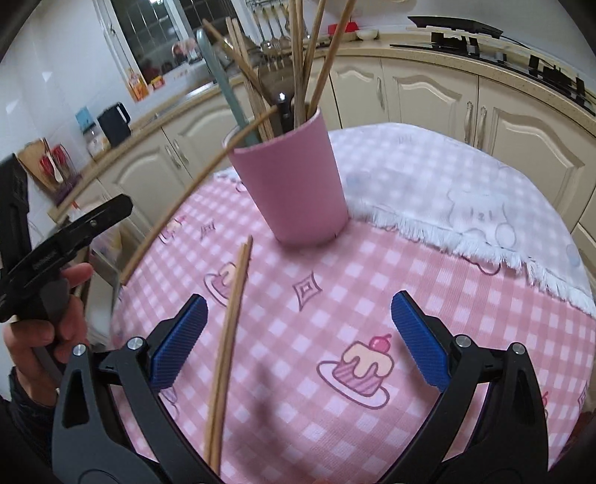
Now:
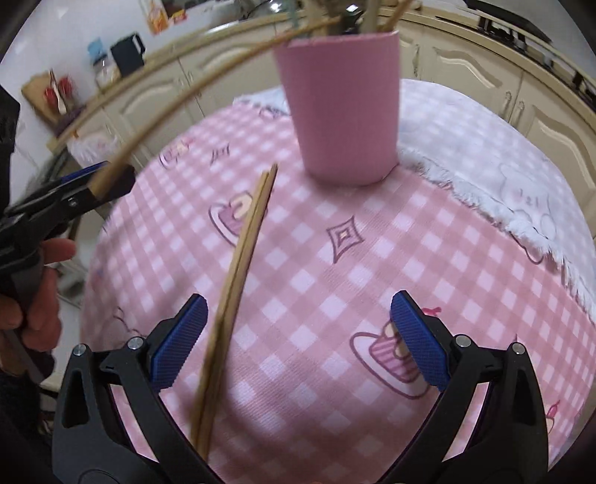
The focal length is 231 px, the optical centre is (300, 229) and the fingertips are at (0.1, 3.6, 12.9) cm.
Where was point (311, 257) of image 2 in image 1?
[282, 308]
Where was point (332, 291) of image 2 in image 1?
[300, 332]
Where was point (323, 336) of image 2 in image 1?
[296, 366]
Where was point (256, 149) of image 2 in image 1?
[235, 223]
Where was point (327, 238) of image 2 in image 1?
[294, 292]
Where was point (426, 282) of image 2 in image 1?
[376, 315]
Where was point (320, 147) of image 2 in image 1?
[279, 221]
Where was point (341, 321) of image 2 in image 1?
[308, 354]
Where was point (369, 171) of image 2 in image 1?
[322, 232]
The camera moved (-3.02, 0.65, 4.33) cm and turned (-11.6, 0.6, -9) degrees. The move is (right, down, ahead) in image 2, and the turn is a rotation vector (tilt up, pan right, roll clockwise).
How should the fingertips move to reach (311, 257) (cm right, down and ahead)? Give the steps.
Match in image 1: (282, 308)
Lens distortion: small
With the camera's turn undone = (282, 308) rotated by (11.6, -0.6, 9) degrees = (272, 255)
Parallax in x = 272 - 311 = -39 px
Pixels from centre = 272 - 300 = -28 px
Depth = (focal length * move right - pixels from centre * move ahead) / parallax = (231 * (-3.02) - (-28) * 4.33) / (-39) = (-697.62 - (-121.24)) / (-39) = -576.38 / (-39) = 14.8 cm
Right of the camera = (x - centre x) * depth / focal length = (311 - 300) * 14.8 / 231 = 0.7 cm
Down from the camera = (y - centre y) * depth / focal length = (257 - 229) * 14.8 / 231 = 1.8 cm
From the fingertips = (right, down, depth) - fingertips = (0.7, 1.8, 14.8) - (0.1, 3.6, 12.9) = (0.6, -1.8, 1.9) cm
Between the fingers? no
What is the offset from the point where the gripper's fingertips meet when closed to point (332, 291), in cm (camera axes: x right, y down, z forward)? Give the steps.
Match in image 1: (300, 332)
Lens distortion: small
With the camera's turn undone = (300, 332) rotated by (11.6, -0.6, 9) degrees = (286, 279)
Parallax in x = 286 - 332 = -46 px
Pixels from centre = 286 - 300 = -14 px
Depth = (focal length * move right - pixels from centre * move ahead) / parallax = (231 * (-3.02) - (-14) * 4.33) / (-46) = (-697.62 - (-60.62)) / (-46) = -637 / (-46) = 13.8 cm
Right of the camera ~ 2.0 cm
Down from the camera ~ 3.9 cm
From the fingertips = (right, down, depth) - fingertips = (2.0, 3.9, 13.8) - (0.1, 3.6, 12.9) = (1.9, 0.3, 0.9) cm
Between the fingers? maybe
